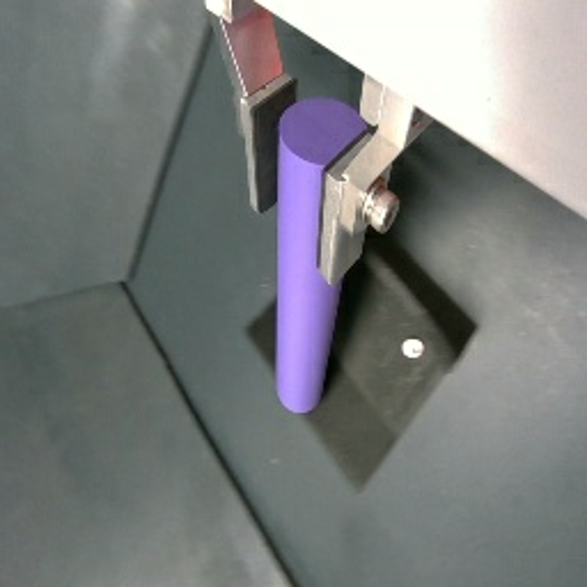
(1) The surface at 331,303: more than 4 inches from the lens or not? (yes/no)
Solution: Yes
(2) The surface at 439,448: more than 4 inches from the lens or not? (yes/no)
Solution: Yes
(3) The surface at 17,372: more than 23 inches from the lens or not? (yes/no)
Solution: No
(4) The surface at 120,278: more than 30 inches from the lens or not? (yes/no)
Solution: No
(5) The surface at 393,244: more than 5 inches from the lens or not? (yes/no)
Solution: Yes
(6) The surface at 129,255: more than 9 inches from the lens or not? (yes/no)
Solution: Yes
